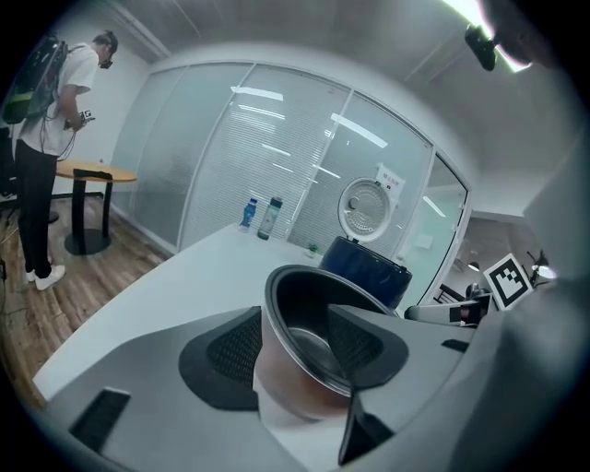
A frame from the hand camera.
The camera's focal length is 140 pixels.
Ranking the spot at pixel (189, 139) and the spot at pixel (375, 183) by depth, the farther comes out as the spot at pixel (189, 139).
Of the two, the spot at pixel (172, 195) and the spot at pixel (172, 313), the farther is the spot at pixel (172, 195).
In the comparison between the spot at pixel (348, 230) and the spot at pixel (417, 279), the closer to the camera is the spot at pixel (348, 230).
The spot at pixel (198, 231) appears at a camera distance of 128.6 cm.
